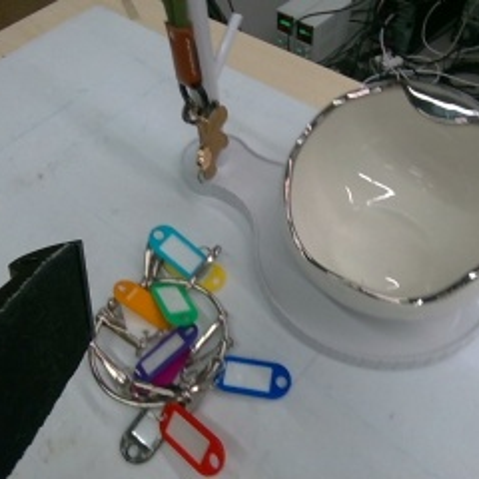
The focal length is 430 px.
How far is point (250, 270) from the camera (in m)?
0.31
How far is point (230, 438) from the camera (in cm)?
24.7
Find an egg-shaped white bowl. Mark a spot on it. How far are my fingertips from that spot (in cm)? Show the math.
Where the fingertips would meet: pixel (283, 272), depth ≈ 11.2 cm
Egg-shaped white bowl: pixel (410, 178), depth ≈ 28.0 cm
Forward = object depth − fingertip depth = 28.0 − 11.2 = 16.8 cm
Right of the fingertips ≈ 9.6 cm
Down from the fingertips ≈ -4.8 cm
Straight-line distance = √(forward² + right² + down²) = √(16.8² + 9.6² + (-4.8)²) = 19.9 cm
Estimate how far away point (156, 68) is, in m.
0.45
